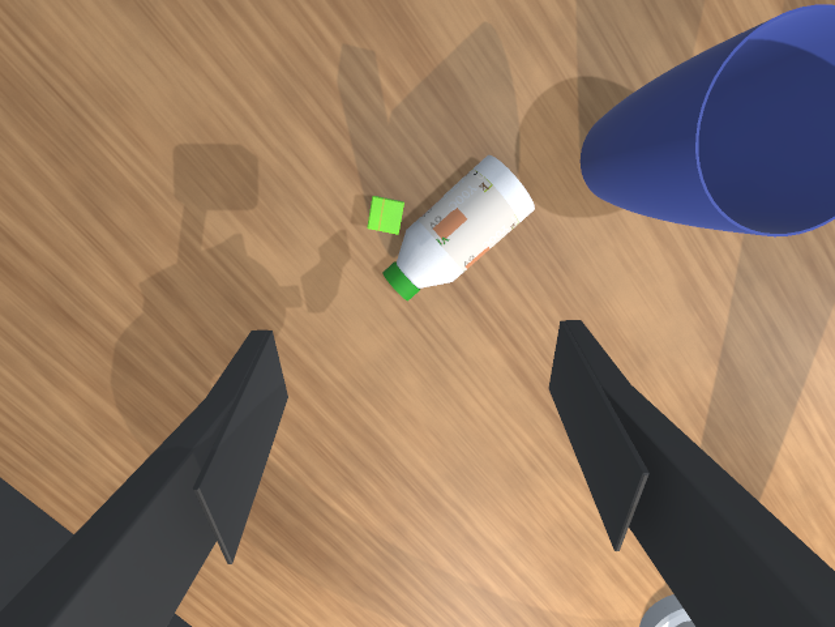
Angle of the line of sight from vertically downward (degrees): 15
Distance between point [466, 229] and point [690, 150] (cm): 14
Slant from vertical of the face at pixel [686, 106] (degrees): 0
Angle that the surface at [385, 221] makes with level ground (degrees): 0
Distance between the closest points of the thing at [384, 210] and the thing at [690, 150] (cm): 14
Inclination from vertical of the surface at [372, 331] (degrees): 90
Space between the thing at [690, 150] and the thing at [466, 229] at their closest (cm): 5
